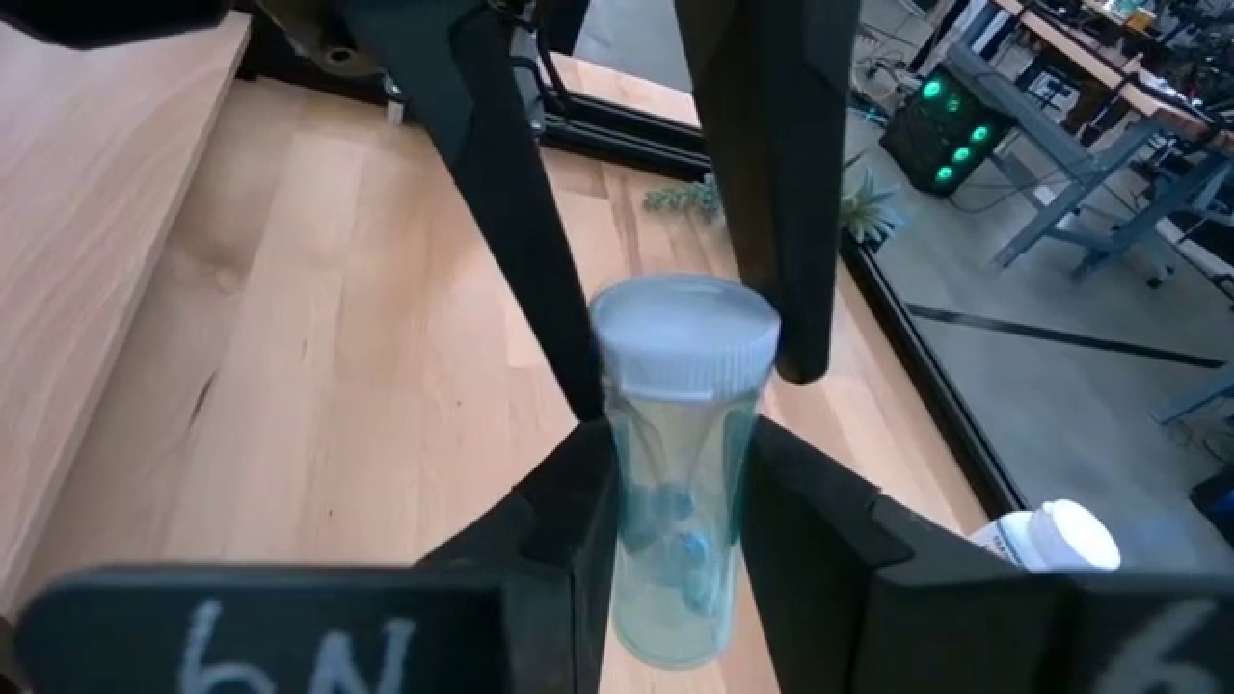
<question>If the white bottle at column 1051, row 538 and the white cap at column 687, row 326 traded places in a tray, with the white bottle at column 1051, row 538 moving to where the white cap at column 687, row 326 is, which way in the image would the white bottle at column 1051, row 538 move, left or right?</question>
<answer>left</answer>
<question>A mislabeled point sits on the white cap at column 687, row 326 although it was supposed to mark the white bottle at column 1051, row 538. Is the mistake an offset to the left or right?</question>
<answer>left</answer>
<question>If a background remover erased everything farther away than the nearer of the white cap at column 687, row 326 and the white bottle at column 1051, row 538, would the white cap at column 687, row 326 survive?</question>
<answer>yes</answer>
